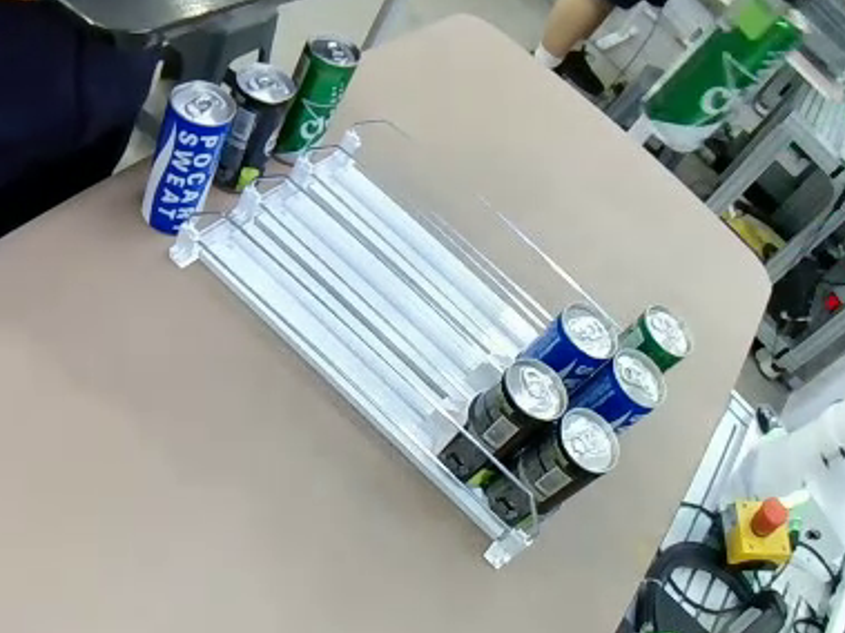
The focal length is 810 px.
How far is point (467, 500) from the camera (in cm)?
65.2
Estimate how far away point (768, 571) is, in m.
0.916
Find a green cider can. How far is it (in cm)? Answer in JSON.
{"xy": [331, 59], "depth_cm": 65.9}
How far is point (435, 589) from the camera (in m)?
0.611
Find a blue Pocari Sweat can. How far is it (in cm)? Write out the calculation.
Pixel: (578, 342)
Edge pixels: (549, 324), (596, 371)
Size in pixels = √((596 - 549)² + (371 - 324)²) = 66 px
Real size ≈ 5.1 cm
Depth = focal length · real size / size in pixels = 810 · 5.1 / 66 = 62.6 cm
